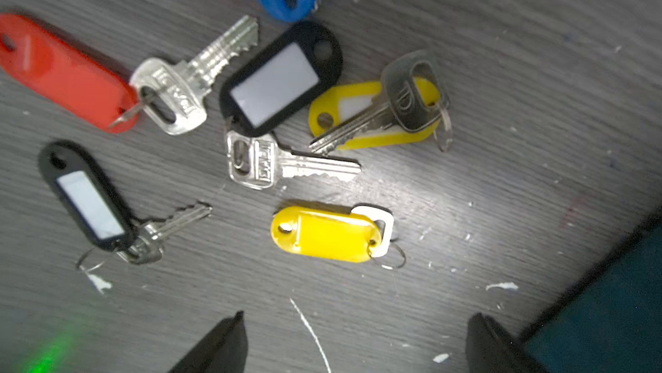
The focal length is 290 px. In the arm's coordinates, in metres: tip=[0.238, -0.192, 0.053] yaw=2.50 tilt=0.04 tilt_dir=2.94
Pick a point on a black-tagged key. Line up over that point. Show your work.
Black-tagged key: pixel (296, 68)
Going straight down, the gripper lands at: (346, 253)
Gap right in the image ≈ -0.017 m
Gap up in the image ≈ 0.075 m
Image right, in the arm's axes = (cos(yaw), sin(yaw)) = (cos(2.50), sin(2.50)) = (-0.801, 0.598)
Image up, in the arm's axes = (-sin(yaw), cos(yaw)) = (-0.598, -0.801)
Move = gap right × image right + gap up × image up = -0.017 × (-0.801, 0.598) + 0.075 × (-0.598, -0.801) = (-0.031, -0.070) m
Target = tip + move = (0.238, -0.192) + (-0.031, -0.070) = (0.207, -0.262) m
Length of the move = √((-0.031)² + (-0.070)²) = 0.077 m
Lined up to begin with (within 0.02 m)? 0.077 ≥ 0.02, so no
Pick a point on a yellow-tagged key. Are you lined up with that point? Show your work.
Yellow-tagged key: pixel (333, 236)
Going straight down, the gripper lands at: (346, 253)
Gap right in the image ≈ -0.006 m
Gap up in the image ≈ 0.009 m
Image right, in the arm's axes = (cos(yaw), sin(yaw)) = (cos(2.50), sin(2.50)) = (-0.801, 0.598)
Image up, in the arm's axes = (-sin(yaw), cos(yaw)) = (-0.598, -0.801)
Move = gap right × image right + gap up × image up = -0.006 × (-0.801, 0.598) + 0.009 × (-0.598, -0.801) = (-0.001, -0.011) m
Target = tip + move = (0.238, -0.192) + (-0.001, -0.011) = (0.237, -0.203) m
Length of the move = √((-0.001)² + (-0.011)²) = 0.011 m
Lined up (within 0.02 m)? 0.011 < 0.02, so yes
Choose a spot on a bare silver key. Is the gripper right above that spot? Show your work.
Bare silver key: pixel (261, 162)
Going straight down, the gripper lands at: (346, 253)
Gap right in the image ≈ -0.033 m
Gap up in the image ≈ 0.041 m
Image right, in the arm's axes = (cos(yaw), sin(yaw)) = (cos(2.50), sin(2.50)) = (-0.801, 0.598)
Image up, in the arm's axes = (-sin(yaw), cos(yaw)) = (-0.598, -0.801)
Move = gap right × image right + gap up × image up = -0.033 × (-0.801, 0.598) + 0.041 × (-0.598, -0.801) = (0.002, -0.053) m
Target = tip + move = (0.238, -0.192) + (0.002, -0.053) = (0.240, -0.245) m
Length of the move = √(0.002² + (-0.053)²) = 0.053 m
Lined up (within 0.02 m)? 0.053 ≥ 0.02, so no
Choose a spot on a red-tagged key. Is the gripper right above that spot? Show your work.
Red-tagged key: pixel (34, 55)
Going straight down, the gripper lands at: (346, 253)
Gap right in the image ≈ -0.103 m
Gap up in the image ≈ 0.078 m
Image right, in the arm's axes = (cos(yaw), sin(yaw)) = (cos(2.50), sin(2.50)) = (-0.801, 0.598)
Image up, in the arm's axes = (-sin(yaw), cos(yaw)) = (-0.598, -0.801)
Move = gap right × image right + gap up × image up = -0.103 × (-0.801, 0.598) + 0.078 × (-0.598, -0.801) = (0.036, -0.124) m
Target = tip + move = (0.238, -0.192) + (0.036, -0.124) = (0.274, -0.316) m
Length of the move = √(0.036² + (-0.124)²) = 0.129 m
Lined up (within 0.02 m)? 0.129 ≥ 0.02, so no
